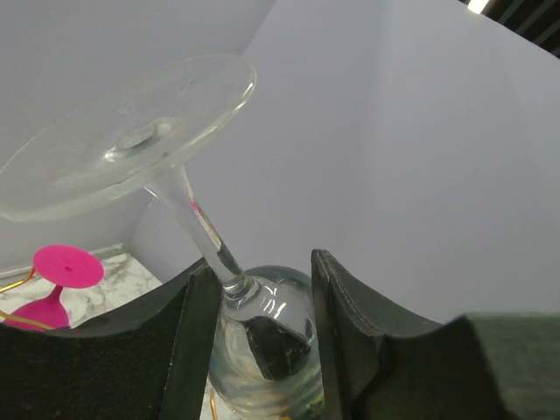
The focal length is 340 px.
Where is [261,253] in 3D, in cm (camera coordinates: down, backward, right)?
(9.9, -88.0, -5.6)

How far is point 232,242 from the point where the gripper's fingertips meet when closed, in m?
0.764

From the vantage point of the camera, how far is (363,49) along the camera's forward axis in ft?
2.489

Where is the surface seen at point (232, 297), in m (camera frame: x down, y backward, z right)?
(0.032, -0.132, -0.020)

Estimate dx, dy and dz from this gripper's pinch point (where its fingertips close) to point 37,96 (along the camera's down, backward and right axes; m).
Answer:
(-0.190, -0.345, -0.351)

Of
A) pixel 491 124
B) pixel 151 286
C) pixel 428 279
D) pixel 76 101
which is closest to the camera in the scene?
pixel 76 101

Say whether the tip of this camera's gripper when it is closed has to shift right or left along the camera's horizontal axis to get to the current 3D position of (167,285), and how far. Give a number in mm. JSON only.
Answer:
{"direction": "left", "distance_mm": 27}

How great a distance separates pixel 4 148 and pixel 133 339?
60.2 centimetres

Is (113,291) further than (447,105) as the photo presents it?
Yes

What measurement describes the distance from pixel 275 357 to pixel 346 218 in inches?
27.23

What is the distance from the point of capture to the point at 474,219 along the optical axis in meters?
0.728

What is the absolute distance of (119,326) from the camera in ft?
0.227

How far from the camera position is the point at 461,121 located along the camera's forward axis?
715mm

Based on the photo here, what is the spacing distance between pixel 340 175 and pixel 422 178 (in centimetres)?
17.8

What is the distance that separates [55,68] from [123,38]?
118 millimetres

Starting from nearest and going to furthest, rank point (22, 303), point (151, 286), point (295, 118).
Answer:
point (22, 303), point (295, 118), point (151, 286)

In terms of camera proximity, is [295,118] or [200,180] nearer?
[295,118]

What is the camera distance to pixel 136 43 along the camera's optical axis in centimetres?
57.2

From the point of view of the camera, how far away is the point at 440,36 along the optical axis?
0.711 metres

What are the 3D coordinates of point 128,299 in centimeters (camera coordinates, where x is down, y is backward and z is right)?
(19.8, -79.3, -36.1)

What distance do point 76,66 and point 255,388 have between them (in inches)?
22.15

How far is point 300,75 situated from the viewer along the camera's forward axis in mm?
805

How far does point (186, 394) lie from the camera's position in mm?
93

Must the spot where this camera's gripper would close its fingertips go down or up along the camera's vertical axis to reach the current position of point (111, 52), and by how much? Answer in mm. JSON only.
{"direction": "up", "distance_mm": 278}

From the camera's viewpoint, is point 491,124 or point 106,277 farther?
point 106,277

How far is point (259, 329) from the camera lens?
0.133 metres

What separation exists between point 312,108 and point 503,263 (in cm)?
53.9
